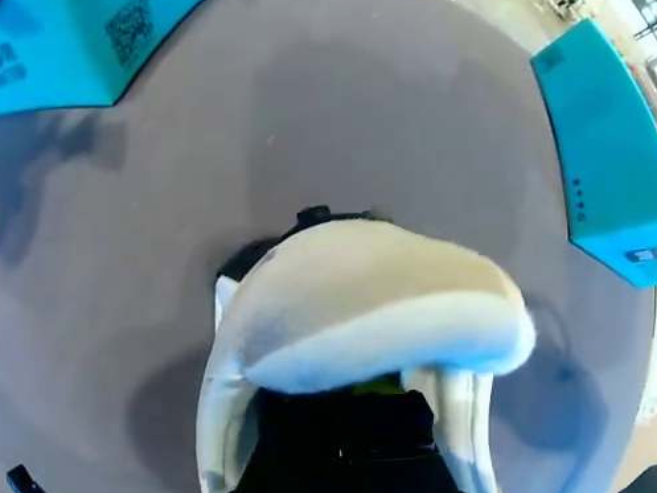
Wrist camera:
In camera coordinates, the surface at 300,41 has a depth of 6.7 inches.
Measured from the camera, the surface at 164,426 is 4.3 inches away.
The segment joining the surface at 212,74 and the surface at 450,37 has a length of 9.7 inches.
